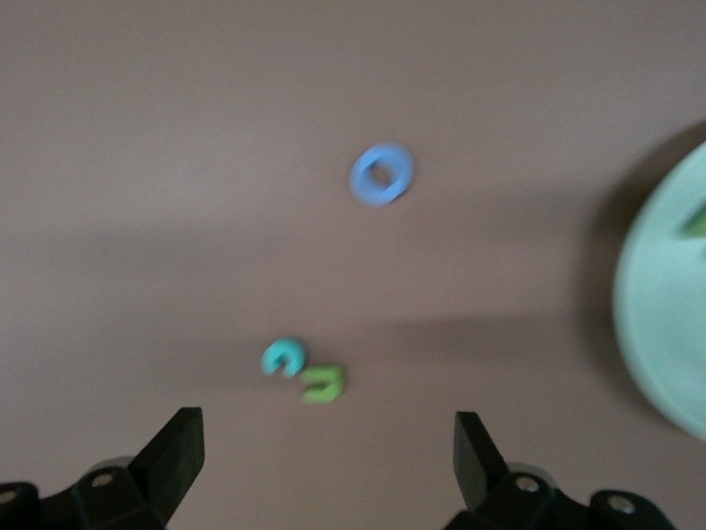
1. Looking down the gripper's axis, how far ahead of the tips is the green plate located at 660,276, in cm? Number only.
9.0
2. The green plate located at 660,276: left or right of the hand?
right
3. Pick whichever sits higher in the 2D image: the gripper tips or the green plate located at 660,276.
the green plate located at 660,276
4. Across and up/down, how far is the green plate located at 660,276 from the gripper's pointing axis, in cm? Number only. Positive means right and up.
[18.9, 5.1]
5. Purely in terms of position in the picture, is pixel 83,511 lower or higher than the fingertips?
lower
